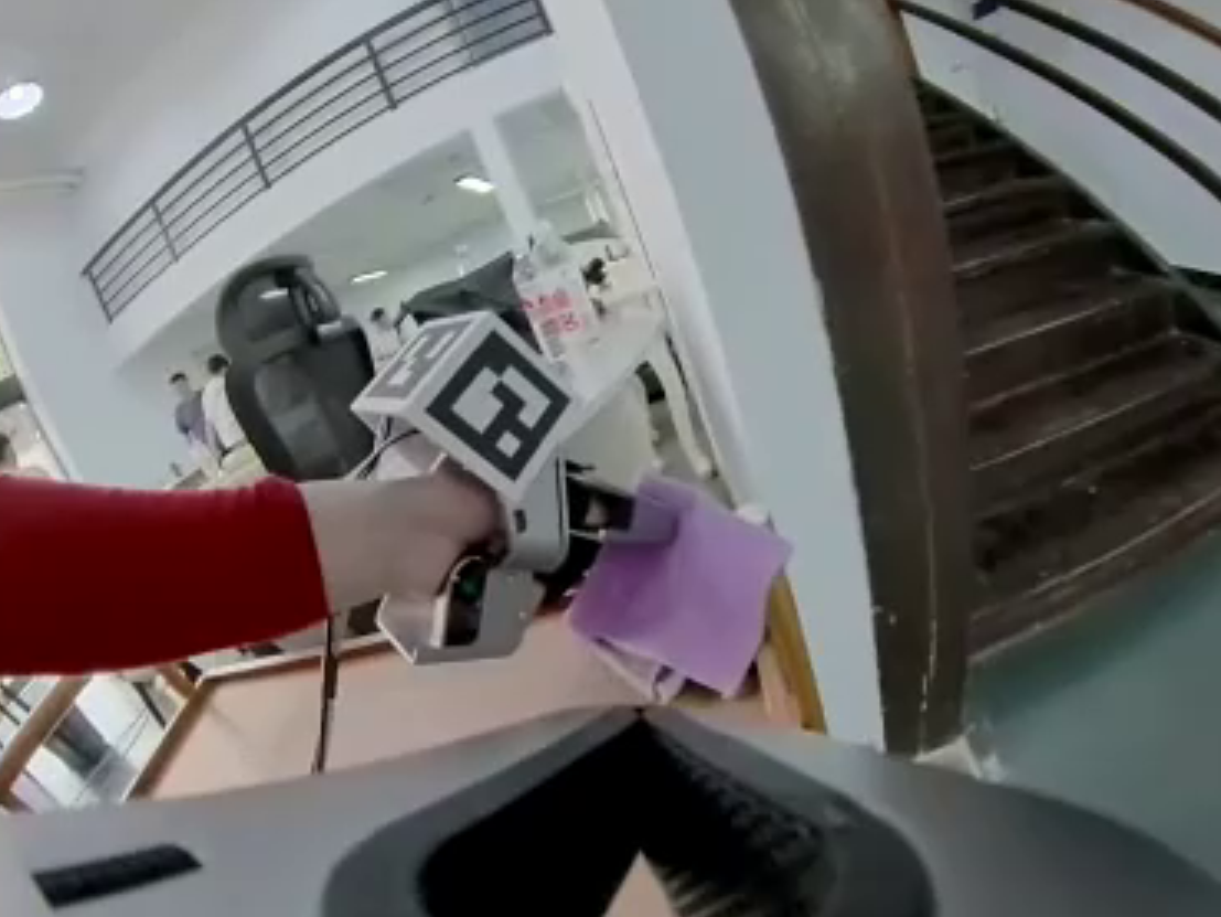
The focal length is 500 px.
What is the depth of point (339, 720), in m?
0.363
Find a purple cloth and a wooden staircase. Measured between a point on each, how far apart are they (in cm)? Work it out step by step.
Purple cloth: at (679, 604), depth ≈ 31.8 cm
Wooden staircase: at (1096, 432), depth ≈ 90.4 cm
Gap in the image plane ≈ 104.2 cm
Depth gap = 90.4 − 31.8 = 58.6 cm
Total distance = √(gap in the image plane² + depth gap²) = √(104.2² + 58.6²) = 119.5 cm
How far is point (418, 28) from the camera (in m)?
3.304
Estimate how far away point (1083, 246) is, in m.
1.132
